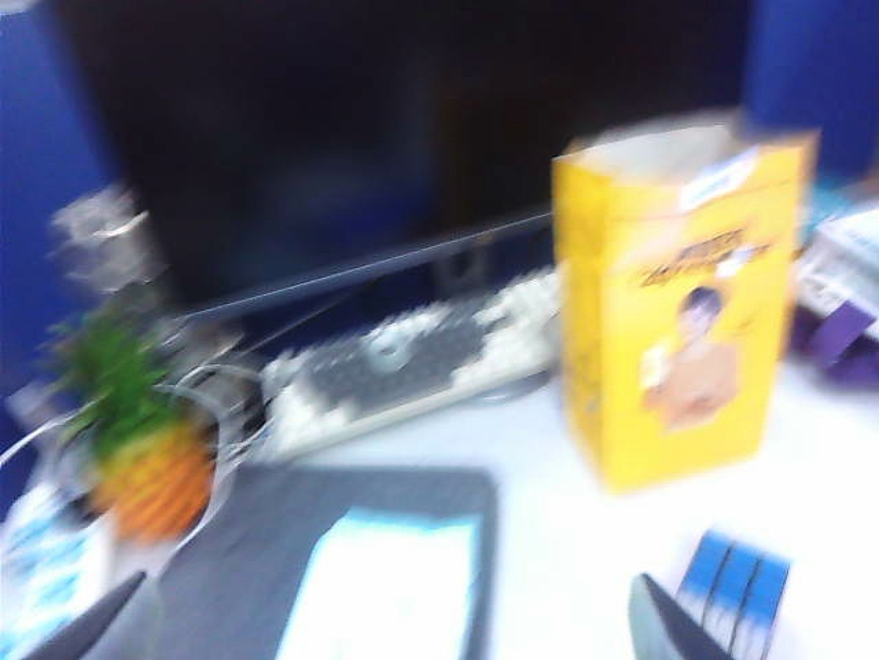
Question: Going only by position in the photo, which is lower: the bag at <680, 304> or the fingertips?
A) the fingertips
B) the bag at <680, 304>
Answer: A)

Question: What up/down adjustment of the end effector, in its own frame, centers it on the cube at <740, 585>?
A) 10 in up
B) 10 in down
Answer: B)

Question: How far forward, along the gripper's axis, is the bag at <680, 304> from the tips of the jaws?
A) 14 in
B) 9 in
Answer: A)

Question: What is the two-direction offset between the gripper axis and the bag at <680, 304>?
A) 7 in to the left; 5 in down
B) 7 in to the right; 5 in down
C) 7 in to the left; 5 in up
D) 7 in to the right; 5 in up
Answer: B)

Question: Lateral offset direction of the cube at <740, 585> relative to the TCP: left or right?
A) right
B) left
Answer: A)

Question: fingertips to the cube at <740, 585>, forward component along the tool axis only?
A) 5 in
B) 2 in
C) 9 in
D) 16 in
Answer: C)

